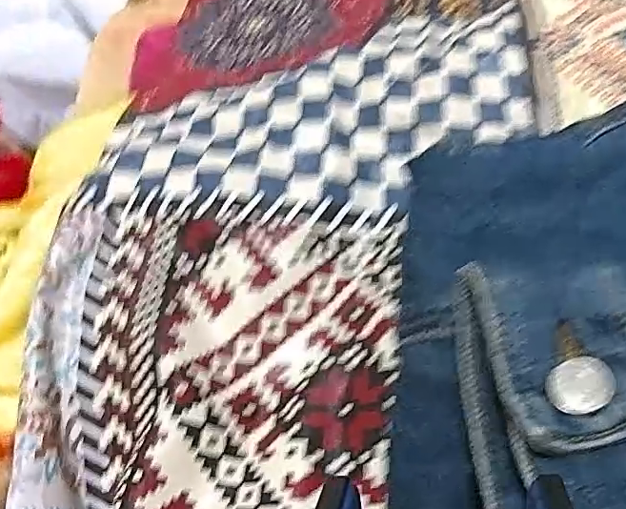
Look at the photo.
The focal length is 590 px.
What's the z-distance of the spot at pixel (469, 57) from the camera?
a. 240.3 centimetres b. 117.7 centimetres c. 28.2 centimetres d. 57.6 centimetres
c.
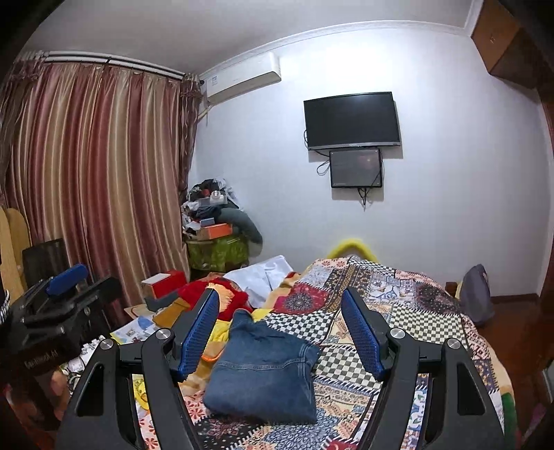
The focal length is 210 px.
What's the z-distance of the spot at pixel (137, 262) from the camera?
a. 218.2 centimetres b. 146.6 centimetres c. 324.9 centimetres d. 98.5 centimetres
b.
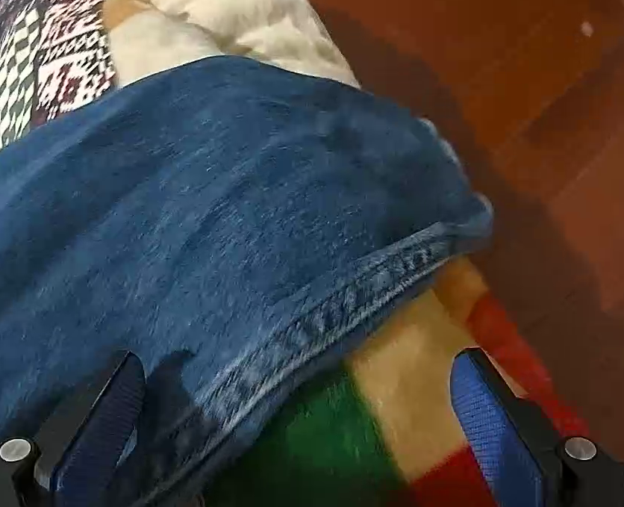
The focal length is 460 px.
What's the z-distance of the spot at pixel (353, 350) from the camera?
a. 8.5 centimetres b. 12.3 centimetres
b.
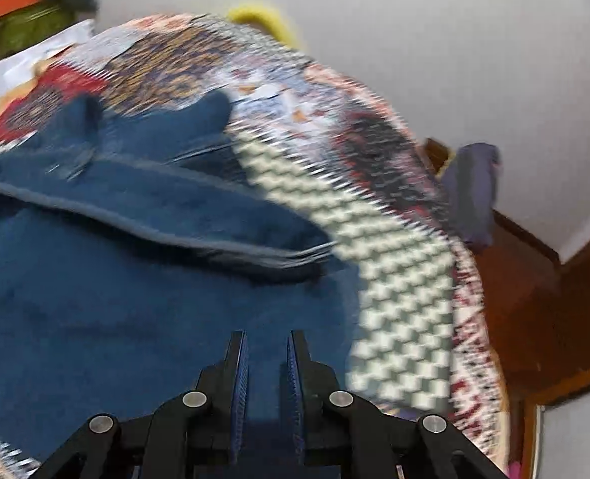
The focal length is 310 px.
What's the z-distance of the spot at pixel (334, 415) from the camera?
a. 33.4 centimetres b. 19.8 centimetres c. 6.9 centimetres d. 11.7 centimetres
c.
